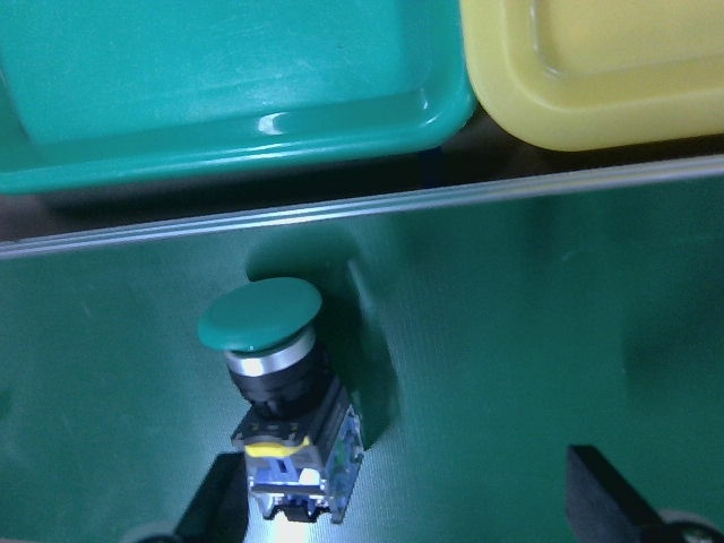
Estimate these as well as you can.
Input: need to line the fingers up with the green tray located at (121, 91), which way, left or right?
Output: left
Input: After going 0.039 meters forward, am I still short of the green tray located at (121, 91)?
Output: yes
Input: Are you pointing at the green button closely enough that the miss is under 0.03 meters?
Output: no
Input: From the camera, how far is the green button? Roughly is fine.
Output: 0.16 meters
